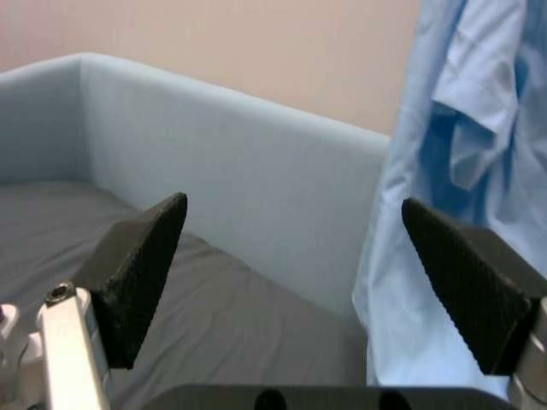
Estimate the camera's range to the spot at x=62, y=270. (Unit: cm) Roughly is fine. about 53 centimetres
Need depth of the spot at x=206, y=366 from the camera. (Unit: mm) about 434 millimetres
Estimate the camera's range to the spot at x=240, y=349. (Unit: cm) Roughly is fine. about 48 centimetres
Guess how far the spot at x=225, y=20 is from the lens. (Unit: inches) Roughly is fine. about 25 inches
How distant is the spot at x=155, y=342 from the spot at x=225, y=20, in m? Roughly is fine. about 0.52 metres
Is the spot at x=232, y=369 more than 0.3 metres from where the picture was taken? yes
